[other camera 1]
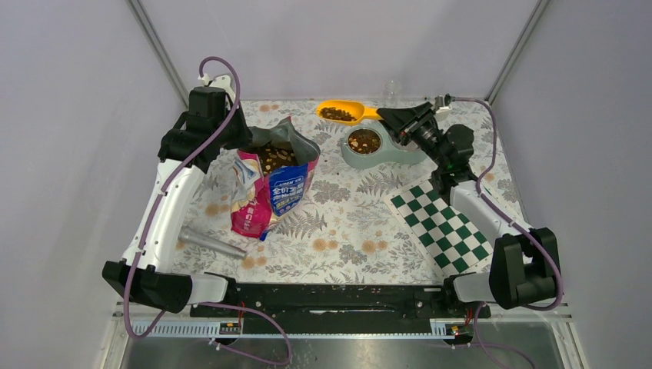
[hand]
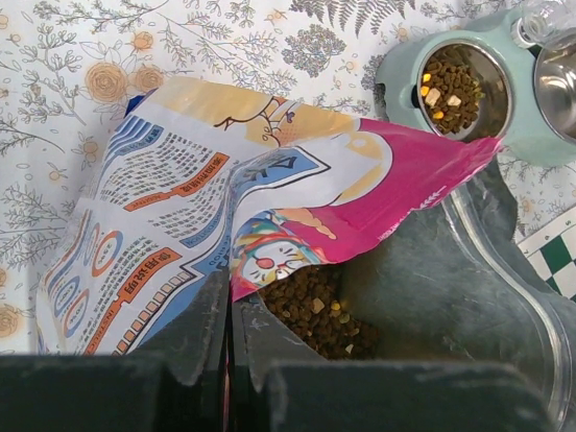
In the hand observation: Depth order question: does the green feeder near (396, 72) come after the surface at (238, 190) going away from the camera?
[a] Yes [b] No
a
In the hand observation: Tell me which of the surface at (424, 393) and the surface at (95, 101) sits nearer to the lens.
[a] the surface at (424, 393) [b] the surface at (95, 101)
a
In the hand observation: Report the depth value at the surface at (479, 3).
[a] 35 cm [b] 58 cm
b
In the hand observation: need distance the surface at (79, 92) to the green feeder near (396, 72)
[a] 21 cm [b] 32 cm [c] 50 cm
b
